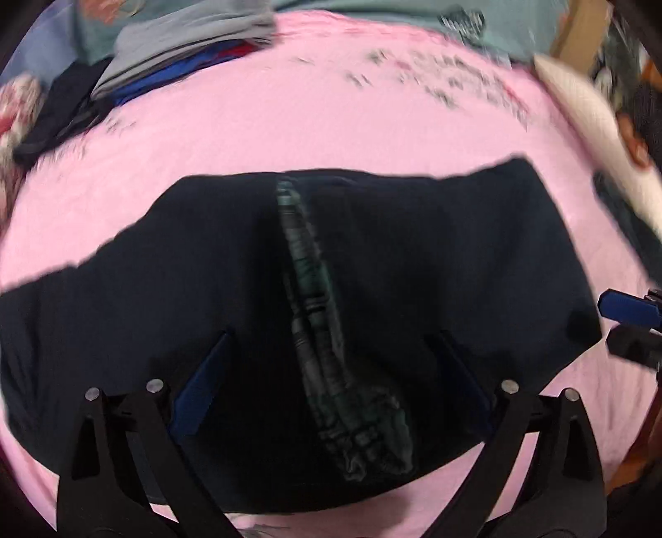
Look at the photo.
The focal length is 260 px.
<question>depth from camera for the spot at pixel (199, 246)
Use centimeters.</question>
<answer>10.8 cm or so.</answer>
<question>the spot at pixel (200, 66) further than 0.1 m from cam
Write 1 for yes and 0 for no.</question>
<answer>1</answer>
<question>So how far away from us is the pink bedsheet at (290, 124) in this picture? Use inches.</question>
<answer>Roughly 7.5 in.</answer>
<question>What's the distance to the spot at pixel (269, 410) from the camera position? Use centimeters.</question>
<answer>Roughly 9.0 cm.</answer>
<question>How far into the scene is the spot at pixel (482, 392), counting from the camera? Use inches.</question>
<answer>2.5 in, roughly.</answer>
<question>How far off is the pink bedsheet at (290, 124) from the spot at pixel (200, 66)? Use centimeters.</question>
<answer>Just about 20.6 cm.</answer>
